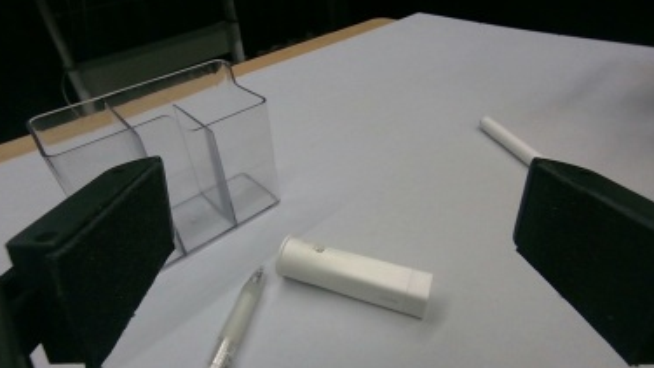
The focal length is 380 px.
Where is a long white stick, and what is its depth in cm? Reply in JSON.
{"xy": [510, 138], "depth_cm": 33.1}
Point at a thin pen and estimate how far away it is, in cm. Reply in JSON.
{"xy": [229, 335], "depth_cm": 20.7}
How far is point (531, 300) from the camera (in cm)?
21.6
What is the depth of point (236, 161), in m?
0.256
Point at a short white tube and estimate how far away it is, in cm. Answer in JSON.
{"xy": [356, 274], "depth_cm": 21.7}
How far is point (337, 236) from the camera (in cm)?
26.9
